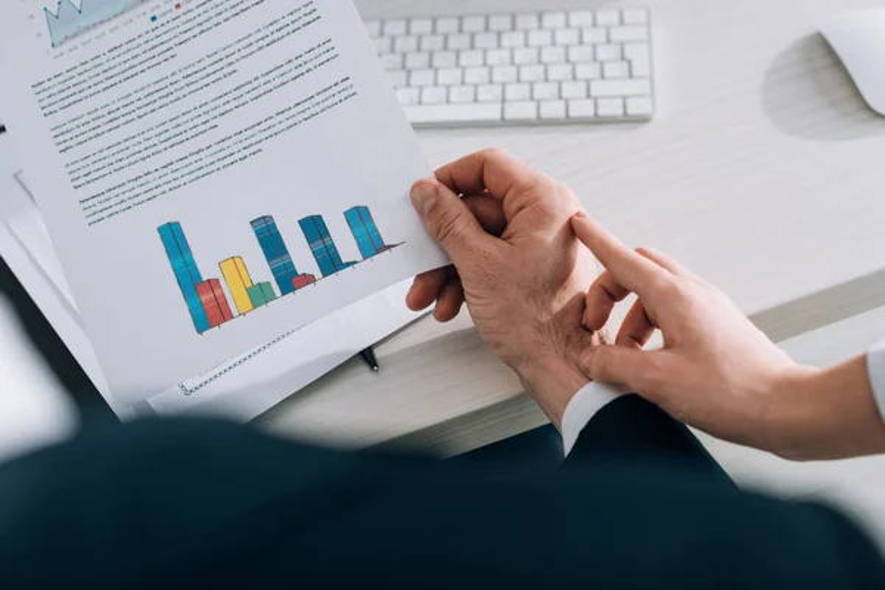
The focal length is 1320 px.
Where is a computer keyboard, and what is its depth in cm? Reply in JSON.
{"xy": [519, 68], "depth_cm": 87.0}
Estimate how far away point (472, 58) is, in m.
0.877
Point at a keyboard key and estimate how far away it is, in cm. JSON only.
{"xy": [453, 114], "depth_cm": 85.7}
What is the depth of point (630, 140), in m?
0.844
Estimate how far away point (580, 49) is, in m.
0.872
